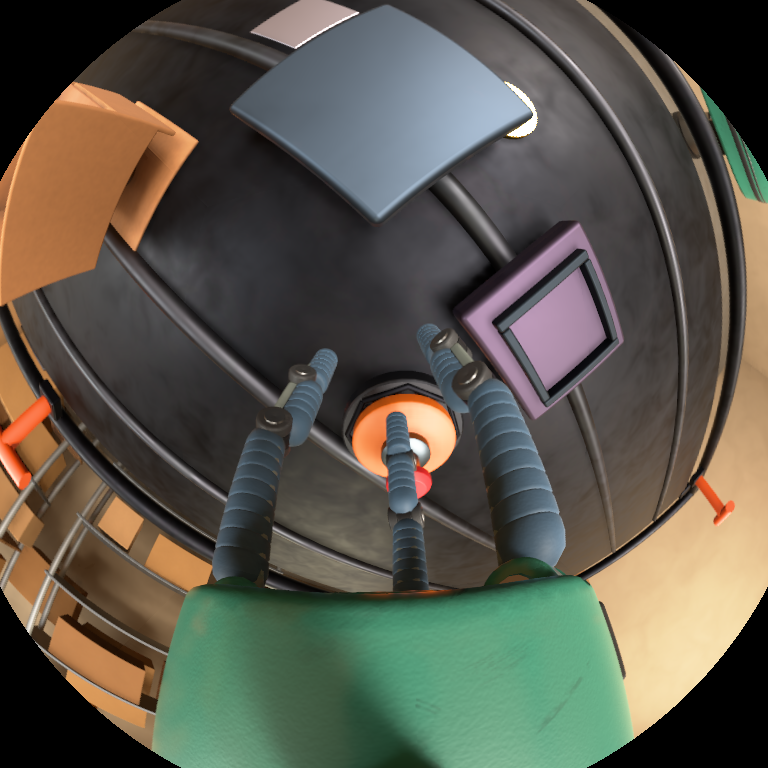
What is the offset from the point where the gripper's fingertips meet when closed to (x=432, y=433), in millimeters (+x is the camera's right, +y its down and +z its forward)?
(42, 44, 55)

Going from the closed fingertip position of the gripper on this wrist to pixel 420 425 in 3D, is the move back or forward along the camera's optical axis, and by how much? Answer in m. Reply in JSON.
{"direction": "forward", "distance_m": 0.051}

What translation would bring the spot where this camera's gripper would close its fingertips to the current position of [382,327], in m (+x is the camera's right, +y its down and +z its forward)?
(-0.001, -0.046, 0.048)

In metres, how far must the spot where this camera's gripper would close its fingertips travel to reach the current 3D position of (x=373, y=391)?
0.058

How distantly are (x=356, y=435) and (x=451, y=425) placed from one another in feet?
0.275

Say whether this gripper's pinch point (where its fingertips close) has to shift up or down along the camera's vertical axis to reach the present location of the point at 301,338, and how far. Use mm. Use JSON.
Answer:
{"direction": "up", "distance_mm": 38}

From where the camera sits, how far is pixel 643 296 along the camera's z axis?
18.7 cm

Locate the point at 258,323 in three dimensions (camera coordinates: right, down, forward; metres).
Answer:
(-0.111, -0.054, 0.210)

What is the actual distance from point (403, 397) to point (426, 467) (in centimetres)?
7.9

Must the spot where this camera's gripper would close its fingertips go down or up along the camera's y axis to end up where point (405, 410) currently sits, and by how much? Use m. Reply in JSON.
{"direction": "down", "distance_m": 0.023}

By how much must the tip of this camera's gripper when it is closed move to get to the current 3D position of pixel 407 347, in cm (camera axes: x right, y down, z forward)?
(2.0, -3.0, 5.7)

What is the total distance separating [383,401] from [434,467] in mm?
88

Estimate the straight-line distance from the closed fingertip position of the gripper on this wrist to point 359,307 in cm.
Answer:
7.5

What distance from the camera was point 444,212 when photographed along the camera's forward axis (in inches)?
6.62

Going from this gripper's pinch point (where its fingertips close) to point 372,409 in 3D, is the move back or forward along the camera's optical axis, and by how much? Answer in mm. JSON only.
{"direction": "forward", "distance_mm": 51}

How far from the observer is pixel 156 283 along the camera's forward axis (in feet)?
0.565

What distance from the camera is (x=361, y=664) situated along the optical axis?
1.4 centimetres

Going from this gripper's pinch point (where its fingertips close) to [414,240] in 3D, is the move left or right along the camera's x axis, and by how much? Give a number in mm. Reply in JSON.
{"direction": "right", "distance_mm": 24}

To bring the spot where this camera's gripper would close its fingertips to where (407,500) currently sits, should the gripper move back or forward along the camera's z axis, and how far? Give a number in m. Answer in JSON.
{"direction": "back", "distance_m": 0.042}

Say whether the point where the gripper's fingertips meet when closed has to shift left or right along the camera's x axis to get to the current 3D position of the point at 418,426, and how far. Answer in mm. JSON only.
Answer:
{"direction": "right", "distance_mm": 29}
